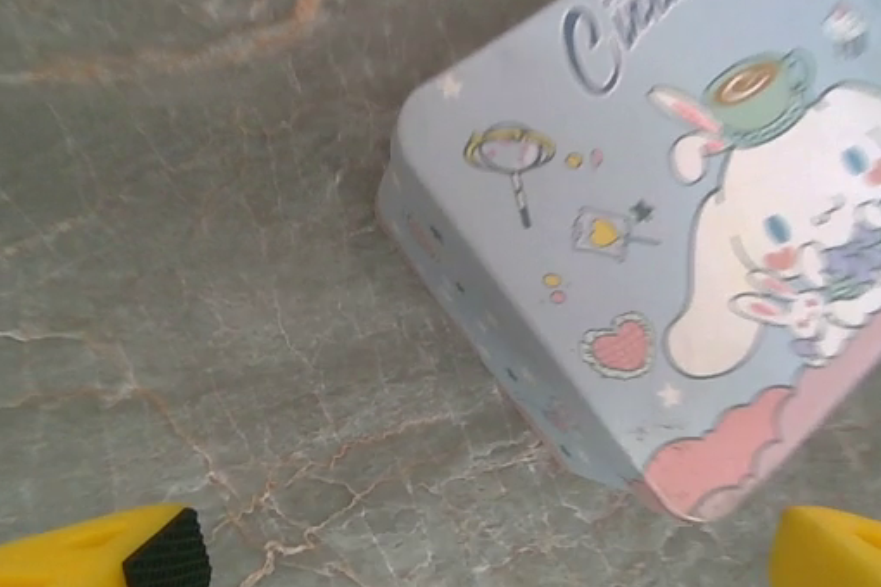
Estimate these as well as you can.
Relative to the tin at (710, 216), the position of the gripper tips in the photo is lower.
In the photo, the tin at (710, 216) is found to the right of the gripper.
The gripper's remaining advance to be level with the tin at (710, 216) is 9.7 centimetres.
